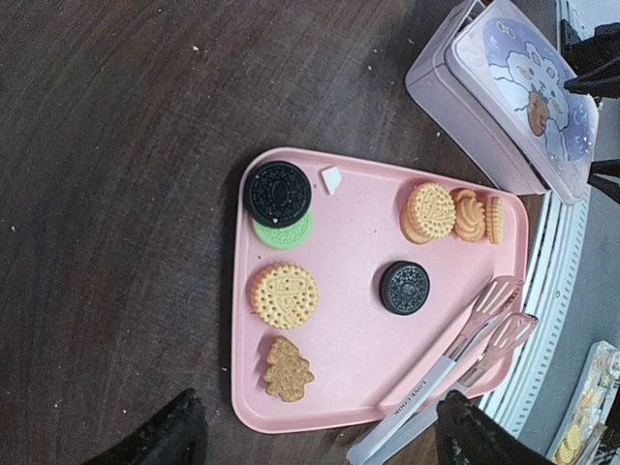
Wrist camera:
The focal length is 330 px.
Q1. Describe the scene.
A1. A pink tray holding several cookies and a pair of tongs sits on a dark wood-grain surface. A pale pinkish box with a picture on its lid is at the upper right, next to a white strip and a grey area. Dark gripper parts show at the edges of the view.

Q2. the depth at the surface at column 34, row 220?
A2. About 17.9 centimeters.

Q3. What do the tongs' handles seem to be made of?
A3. The handles seem to be made of metal.

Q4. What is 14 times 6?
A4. 14 times 6 is 84.

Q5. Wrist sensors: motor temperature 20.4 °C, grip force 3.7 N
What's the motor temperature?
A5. The motor temperature is 20.4 °C.

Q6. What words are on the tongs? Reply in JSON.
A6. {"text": "LOVE COOK"}

